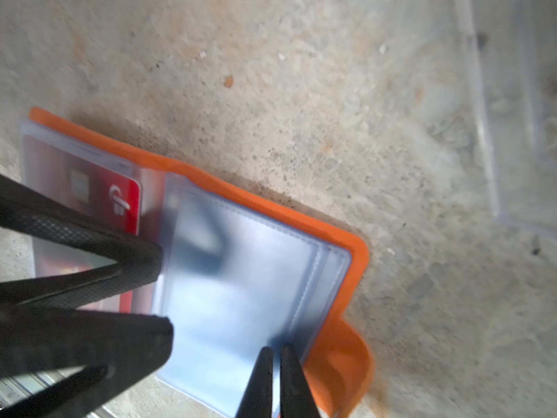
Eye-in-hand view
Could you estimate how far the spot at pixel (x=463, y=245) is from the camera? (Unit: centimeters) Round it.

Estimated at 7 centimeters.

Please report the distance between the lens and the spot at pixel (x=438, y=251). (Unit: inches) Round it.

Estimated at 3 inches.

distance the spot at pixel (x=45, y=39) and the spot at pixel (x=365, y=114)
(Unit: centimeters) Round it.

13 centimeters or so.

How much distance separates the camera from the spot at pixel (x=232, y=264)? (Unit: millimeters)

The spot at pixel (x=232, y=264) sits about 89 millimeters away.

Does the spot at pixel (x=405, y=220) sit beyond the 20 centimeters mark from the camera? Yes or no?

no

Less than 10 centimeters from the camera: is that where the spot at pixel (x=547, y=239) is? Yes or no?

yes

